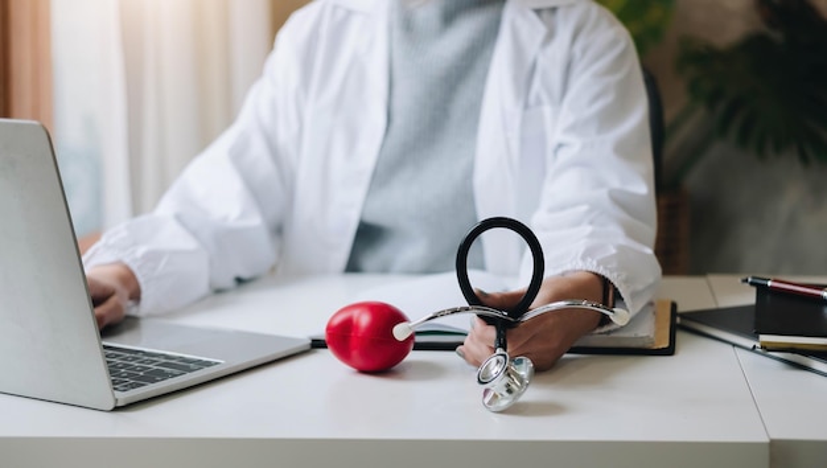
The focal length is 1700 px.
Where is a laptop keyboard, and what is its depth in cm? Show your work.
Location: (148, 366)
Edges: (108, 366), (219, 362)
Size in the image = √((219 − 108)² + (366 − 362)²) = 111 px
True size ≈ 9.6 cm
Distance = focal length × true size / size in the image = 1700 × 9.6 / 111 = 147.0 cm
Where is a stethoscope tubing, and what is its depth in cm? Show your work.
Location: (534, 274)
Edges: (497, 217), (505, 348)
Size in the image = √((505 − 497)² + (348 − 217)²) = 131 px
True size ≈ 11.0 cm
Distance = focal length × true size / size in the image = 1700 × 11.0 / 131 = 142.7 cm
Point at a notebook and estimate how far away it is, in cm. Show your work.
Location: (457, 325)
Edges: (354, 299), (674, 333)
Size in the image = √((674 − 354)² + (333 − 299)²) = 322 px
True size ≈ 30.4 cm
Distance = focal length × true size / size in the image = 1700 × 30.4 / 322 = 160.5 cm
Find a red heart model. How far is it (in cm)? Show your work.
Location: (367, 336)
Edges: (325, 328), (412, 345)
Size in the image = √((412 − 325)² + (345 − 328)²) = 89 px
True size ≈ 7.7 cm
Distance = focal length × true size / size in the image = 1700 × 7.7 / 89 = 147.1 cm
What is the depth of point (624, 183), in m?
1.82
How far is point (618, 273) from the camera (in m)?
1.63
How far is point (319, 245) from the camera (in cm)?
213.5
